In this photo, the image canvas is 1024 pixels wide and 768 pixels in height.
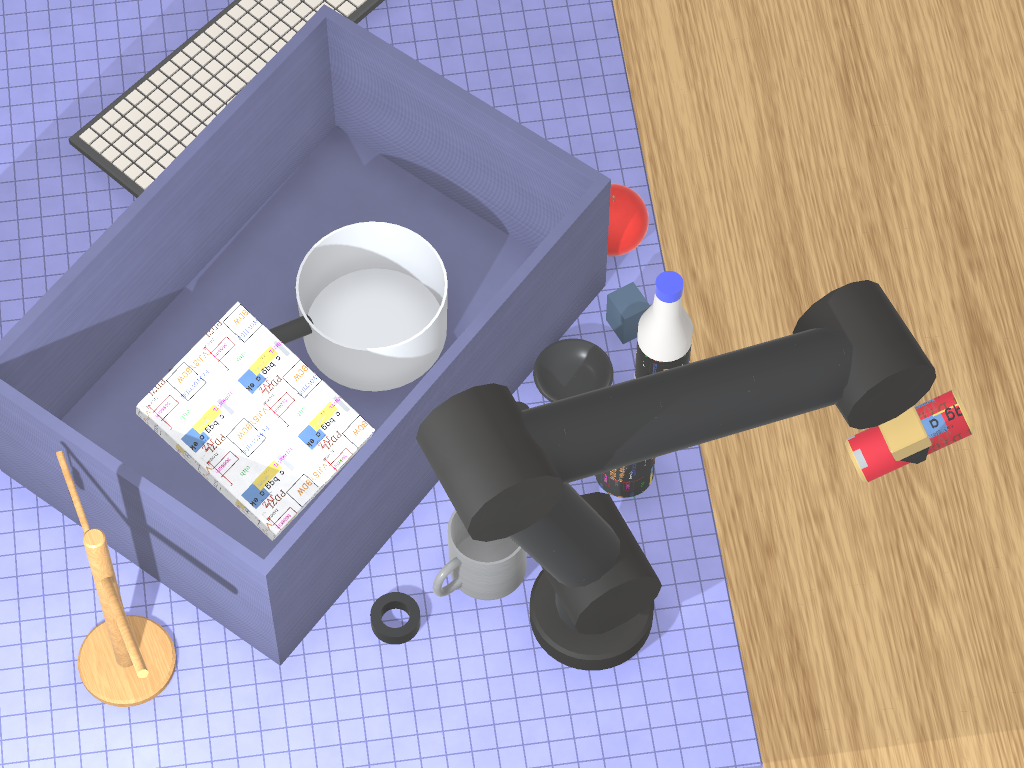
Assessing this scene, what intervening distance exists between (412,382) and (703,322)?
1.058 metres

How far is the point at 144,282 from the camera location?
10.877 ft

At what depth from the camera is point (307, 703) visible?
315.7cm

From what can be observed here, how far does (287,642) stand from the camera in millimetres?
3157

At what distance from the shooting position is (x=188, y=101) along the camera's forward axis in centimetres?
352.8

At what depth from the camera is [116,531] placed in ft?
10.479

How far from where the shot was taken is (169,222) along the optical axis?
3286 mm

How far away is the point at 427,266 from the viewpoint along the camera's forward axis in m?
3.370

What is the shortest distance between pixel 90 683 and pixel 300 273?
0.517 meters

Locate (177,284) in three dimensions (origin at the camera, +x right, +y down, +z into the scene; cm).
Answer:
(-38.4, -11.4, 339.2)

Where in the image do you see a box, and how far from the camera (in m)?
(254,420), 3.158 m

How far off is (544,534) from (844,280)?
5.179 ft

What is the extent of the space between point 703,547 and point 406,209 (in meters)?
0.554

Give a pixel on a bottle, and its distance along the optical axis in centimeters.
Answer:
(664,329), 319.6 centimeters

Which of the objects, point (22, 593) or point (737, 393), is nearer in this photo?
point (737, 393)

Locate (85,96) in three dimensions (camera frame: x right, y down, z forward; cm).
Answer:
(-51.3, -34.6, 355.2)

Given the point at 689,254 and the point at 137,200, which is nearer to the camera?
the point at 137,200

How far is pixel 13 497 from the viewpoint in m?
3.281

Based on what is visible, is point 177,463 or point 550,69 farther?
point 550,69
